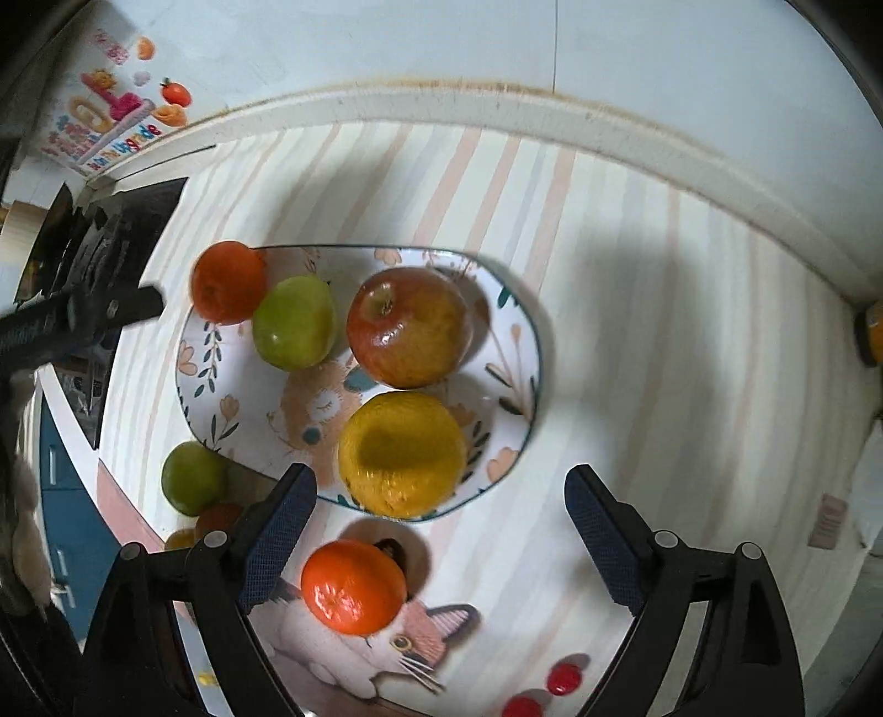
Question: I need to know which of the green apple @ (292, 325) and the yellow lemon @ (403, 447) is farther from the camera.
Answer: The green apple.

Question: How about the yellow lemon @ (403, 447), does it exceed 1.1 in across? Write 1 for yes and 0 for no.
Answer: 1

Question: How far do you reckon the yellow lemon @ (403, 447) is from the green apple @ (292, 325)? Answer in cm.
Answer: 9 cm.

